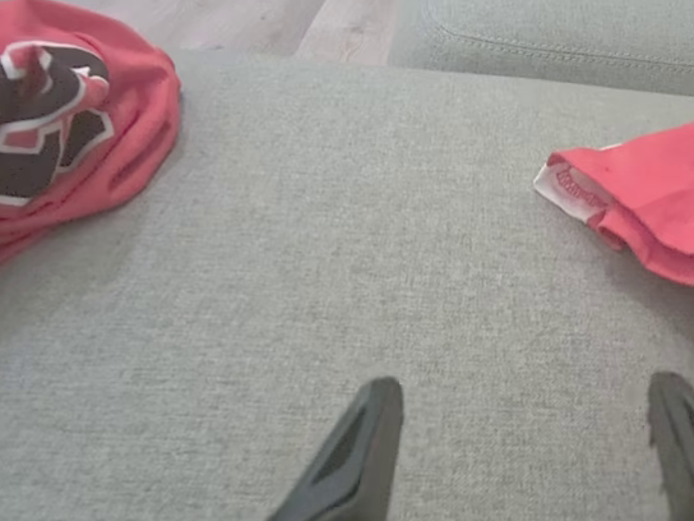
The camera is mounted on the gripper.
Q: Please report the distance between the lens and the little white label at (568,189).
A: 235 millimetres
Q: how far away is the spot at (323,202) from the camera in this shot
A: 250 millimetres
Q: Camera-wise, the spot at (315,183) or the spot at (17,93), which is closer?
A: the spot at (17,93)
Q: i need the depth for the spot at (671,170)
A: 201 millimetres
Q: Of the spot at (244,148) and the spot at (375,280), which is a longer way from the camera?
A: the spot at (244,148)
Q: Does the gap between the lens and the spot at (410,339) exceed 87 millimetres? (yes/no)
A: yes
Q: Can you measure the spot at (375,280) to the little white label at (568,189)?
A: 86 millimetres
